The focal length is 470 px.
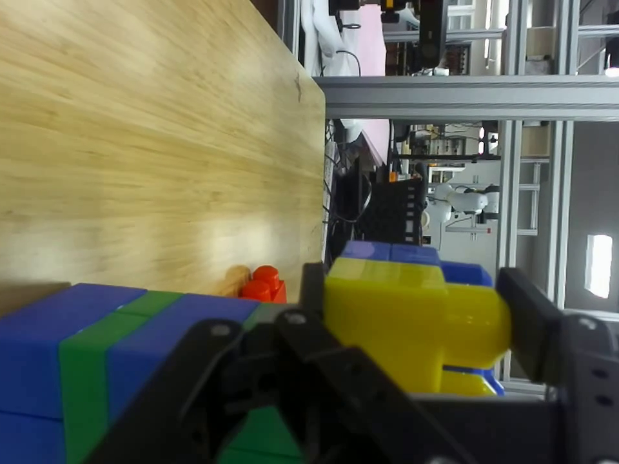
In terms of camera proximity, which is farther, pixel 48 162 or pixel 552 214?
pixel 552 214

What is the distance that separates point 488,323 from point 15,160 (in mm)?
191

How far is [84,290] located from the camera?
22.5 cm

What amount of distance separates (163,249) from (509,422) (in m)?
0.26

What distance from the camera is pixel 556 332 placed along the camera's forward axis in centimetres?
12.3

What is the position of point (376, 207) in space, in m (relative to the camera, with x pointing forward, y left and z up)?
(2.106, -0.302, 0.111)

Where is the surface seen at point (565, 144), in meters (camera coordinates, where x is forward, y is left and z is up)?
(1.107, -0.611, 0.211)

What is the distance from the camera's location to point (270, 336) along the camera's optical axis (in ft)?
0.40

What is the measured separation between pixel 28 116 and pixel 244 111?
26.6 centimetres

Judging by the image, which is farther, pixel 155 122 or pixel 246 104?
pixel 246 104

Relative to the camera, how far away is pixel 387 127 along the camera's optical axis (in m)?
2.15

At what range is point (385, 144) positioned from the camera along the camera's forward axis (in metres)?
2.10

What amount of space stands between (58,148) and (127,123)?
58 mm

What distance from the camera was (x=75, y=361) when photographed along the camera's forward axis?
0.557 feet

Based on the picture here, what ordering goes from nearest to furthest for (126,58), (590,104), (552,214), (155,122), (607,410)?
(607,410)
(126,58)
(155,122)
(590,104)
(552,214)

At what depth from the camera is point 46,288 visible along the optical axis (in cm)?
21.5

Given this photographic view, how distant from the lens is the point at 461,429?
8.7 cm

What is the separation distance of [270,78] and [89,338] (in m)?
0.42

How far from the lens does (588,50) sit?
2.47m

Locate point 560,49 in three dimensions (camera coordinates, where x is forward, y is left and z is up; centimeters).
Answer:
(110.8, -59.9, 43.7)

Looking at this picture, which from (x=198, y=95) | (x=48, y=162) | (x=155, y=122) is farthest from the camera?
(x=198, y=95)

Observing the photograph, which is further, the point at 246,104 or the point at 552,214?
the point at 552,214

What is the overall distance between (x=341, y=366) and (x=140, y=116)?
236mm
